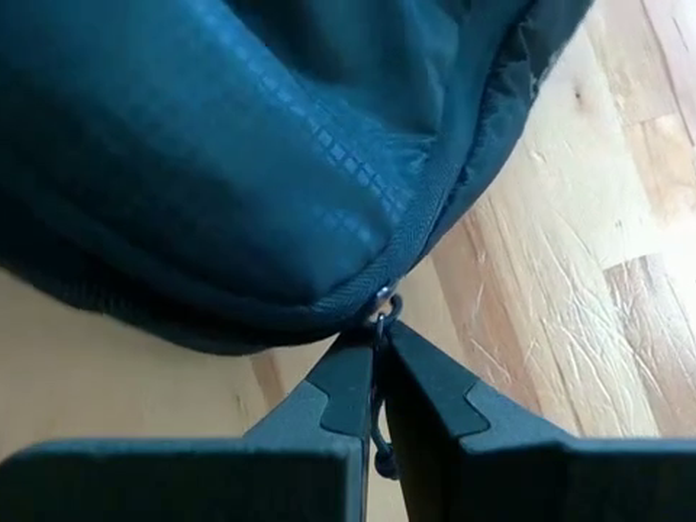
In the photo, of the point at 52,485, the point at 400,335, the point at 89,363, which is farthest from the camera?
the point at 89,363

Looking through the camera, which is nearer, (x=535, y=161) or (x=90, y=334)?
(x=90, y=334)

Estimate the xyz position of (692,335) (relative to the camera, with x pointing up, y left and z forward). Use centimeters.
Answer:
(-3.8, -17.5, 24.2)

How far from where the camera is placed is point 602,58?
250 mm

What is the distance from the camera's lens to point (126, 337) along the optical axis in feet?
0.55

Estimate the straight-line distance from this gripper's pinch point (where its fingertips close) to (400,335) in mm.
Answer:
16

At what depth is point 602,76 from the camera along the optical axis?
24.9cm

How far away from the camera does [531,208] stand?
22.5 centimetres

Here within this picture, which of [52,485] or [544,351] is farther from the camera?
[544,351]

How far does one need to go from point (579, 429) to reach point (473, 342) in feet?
0.22

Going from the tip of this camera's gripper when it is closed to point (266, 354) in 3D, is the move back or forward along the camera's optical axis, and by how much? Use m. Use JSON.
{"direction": "forward", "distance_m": 0.073}

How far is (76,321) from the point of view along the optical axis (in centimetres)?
16.5

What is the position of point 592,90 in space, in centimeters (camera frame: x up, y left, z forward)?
(8.8, -12.6, 24.5)

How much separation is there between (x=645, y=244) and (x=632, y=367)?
63 millimetres

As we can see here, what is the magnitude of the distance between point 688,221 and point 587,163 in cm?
6.7

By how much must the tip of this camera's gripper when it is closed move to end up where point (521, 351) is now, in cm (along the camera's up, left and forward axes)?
(-2.2, -7.1, 10.4)

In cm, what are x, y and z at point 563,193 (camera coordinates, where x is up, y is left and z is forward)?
(3.3, -10.5, 23.1)

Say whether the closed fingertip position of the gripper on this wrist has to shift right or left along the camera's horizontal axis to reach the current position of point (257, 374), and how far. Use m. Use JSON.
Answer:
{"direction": "left", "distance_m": 0.042}

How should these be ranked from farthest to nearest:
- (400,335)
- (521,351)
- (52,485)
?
(521,351) > (400,335) > (52,485)

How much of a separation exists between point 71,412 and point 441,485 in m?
0.15

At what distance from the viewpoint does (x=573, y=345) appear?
0.727 feet

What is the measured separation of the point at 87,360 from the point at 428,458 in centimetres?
14.1

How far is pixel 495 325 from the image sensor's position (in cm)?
21.1

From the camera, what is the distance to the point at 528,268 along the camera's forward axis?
0.22 metres

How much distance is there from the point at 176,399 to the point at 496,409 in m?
0.14

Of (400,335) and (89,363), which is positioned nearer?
(400,335)

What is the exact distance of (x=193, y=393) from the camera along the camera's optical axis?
0.566ft
